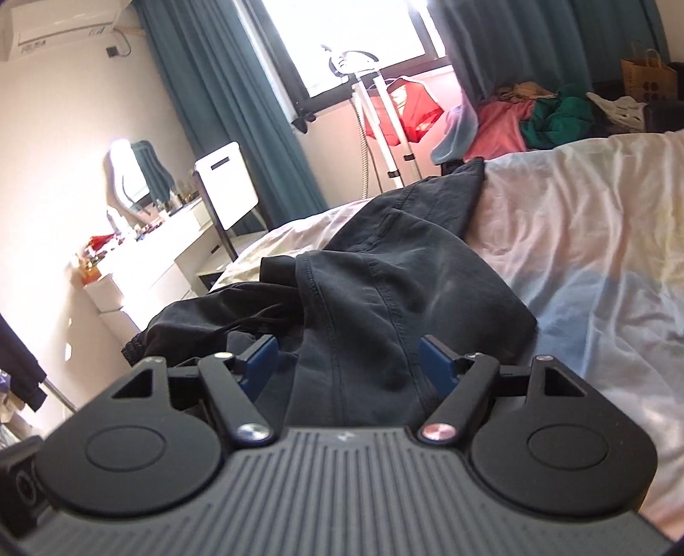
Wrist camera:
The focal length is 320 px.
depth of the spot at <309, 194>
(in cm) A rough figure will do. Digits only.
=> 199
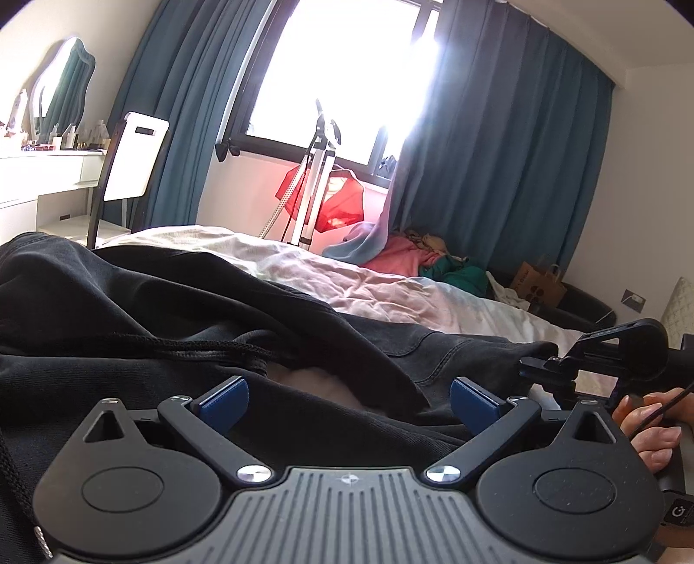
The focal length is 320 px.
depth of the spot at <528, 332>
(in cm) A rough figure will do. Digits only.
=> 73
